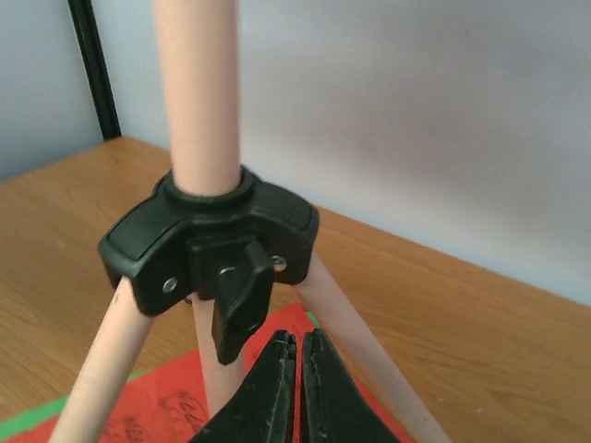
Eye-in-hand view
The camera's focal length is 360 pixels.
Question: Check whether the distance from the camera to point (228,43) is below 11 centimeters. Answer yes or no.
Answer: yes

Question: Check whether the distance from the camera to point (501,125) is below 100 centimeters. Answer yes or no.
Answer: yes

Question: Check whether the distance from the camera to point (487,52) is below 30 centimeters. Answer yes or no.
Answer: no

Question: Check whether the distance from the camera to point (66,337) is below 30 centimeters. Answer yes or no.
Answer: no

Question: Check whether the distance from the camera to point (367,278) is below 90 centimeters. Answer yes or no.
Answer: yes

